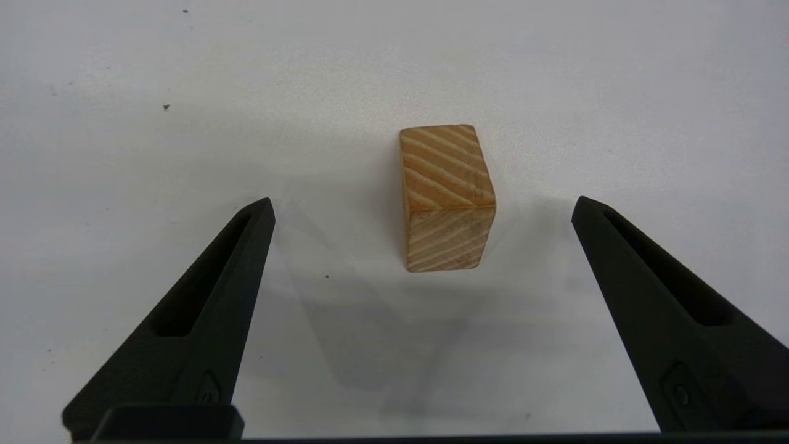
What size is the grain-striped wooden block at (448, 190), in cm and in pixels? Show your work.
True span ≈ 4.7 cm
Endpoints: (445, 125), (452, 268)
Span in the image = √((452 − 445)² + (268 − 125)²) = 143 px
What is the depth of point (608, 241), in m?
0.103
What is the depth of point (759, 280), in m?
0.145
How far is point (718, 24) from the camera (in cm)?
13.1
